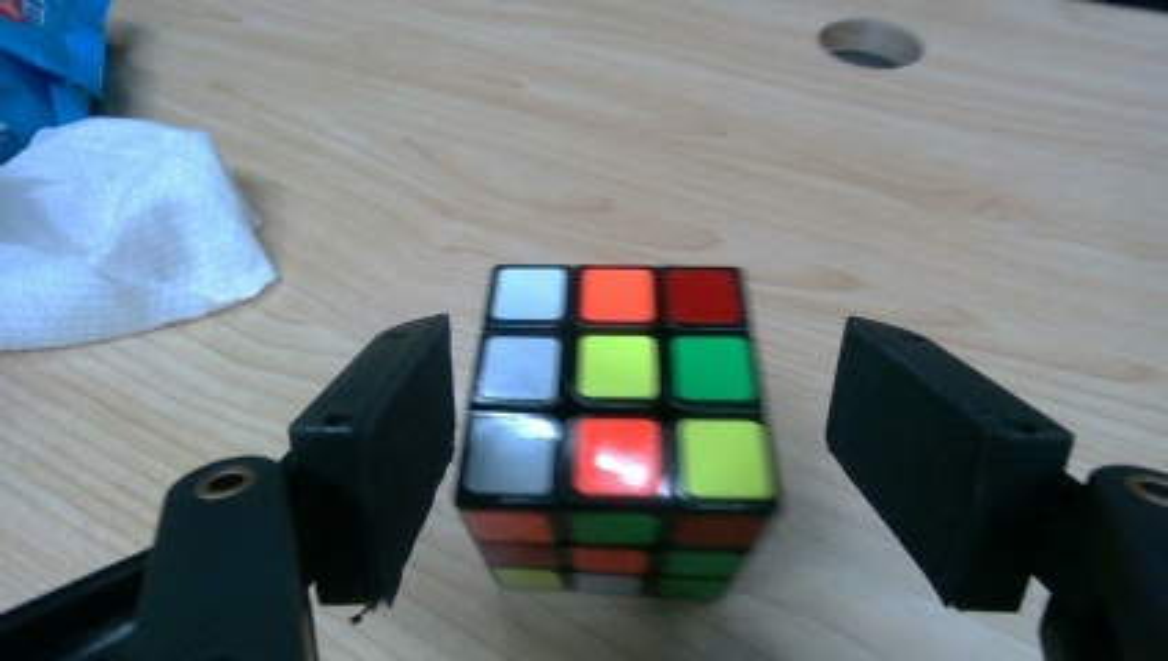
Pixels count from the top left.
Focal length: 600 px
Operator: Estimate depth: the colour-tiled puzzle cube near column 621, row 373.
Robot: 3.7 inches.
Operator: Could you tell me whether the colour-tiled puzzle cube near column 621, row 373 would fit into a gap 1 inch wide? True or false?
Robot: False.
